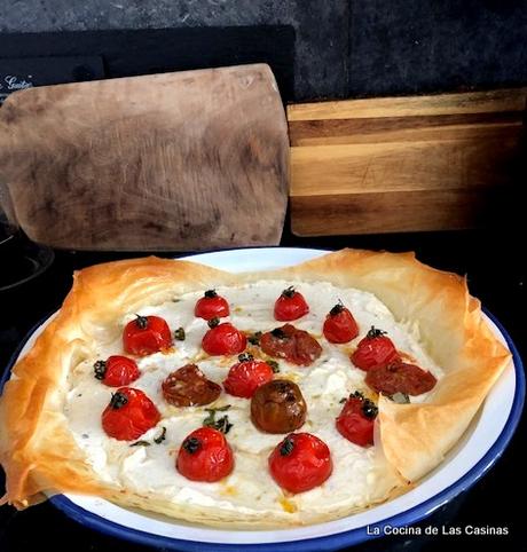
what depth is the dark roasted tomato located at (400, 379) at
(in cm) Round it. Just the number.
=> 70
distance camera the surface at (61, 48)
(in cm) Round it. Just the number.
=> 87
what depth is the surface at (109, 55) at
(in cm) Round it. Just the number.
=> 87
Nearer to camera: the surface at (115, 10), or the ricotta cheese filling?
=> ricotta cheese filling
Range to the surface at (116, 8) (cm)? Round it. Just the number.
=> 86
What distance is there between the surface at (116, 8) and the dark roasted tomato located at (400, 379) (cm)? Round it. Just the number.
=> 35
